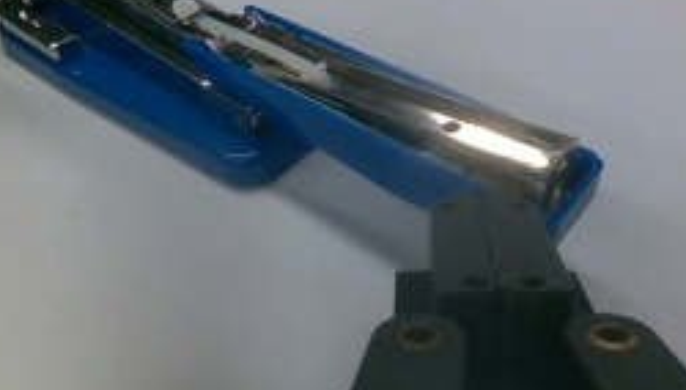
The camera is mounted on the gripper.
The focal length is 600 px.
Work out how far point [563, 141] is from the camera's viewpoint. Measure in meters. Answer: Maybe 0.117 m.
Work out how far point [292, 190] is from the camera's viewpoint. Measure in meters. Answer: Maybe 0.171 m.
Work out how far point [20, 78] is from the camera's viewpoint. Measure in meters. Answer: Maybe 0.220 m.
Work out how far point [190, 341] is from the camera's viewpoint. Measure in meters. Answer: Maybe 0.142 m.
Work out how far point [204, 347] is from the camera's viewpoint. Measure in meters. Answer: Maybe 0.141 m.
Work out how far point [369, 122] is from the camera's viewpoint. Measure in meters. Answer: Maybe 0.141 m.
